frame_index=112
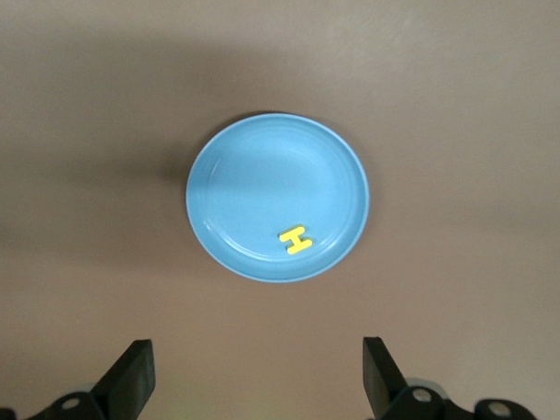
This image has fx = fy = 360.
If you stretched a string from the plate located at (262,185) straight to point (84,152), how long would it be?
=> 0.199 metres
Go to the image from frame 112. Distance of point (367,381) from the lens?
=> 0.142 metres
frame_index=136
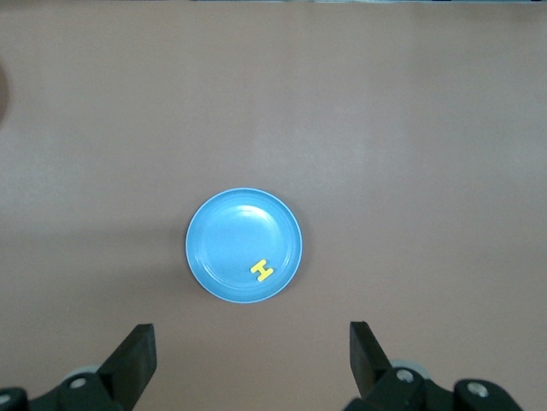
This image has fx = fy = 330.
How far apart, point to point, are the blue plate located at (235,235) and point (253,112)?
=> 0.217 metres
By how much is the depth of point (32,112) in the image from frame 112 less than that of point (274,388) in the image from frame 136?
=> 0.229 metres
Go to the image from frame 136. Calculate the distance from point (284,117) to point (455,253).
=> 0.398 metres
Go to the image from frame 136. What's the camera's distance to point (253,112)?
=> 0.576 metres
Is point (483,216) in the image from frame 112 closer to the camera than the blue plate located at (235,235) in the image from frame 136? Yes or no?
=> yes
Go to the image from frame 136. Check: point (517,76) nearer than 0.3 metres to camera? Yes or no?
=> no
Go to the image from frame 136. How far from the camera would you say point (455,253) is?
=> 0.606 metres
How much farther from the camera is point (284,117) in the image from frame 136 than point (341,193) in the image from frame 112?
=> 0.182 metres
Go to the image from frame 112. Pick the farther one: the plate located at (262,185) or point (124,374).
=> the plate located at (262,185)
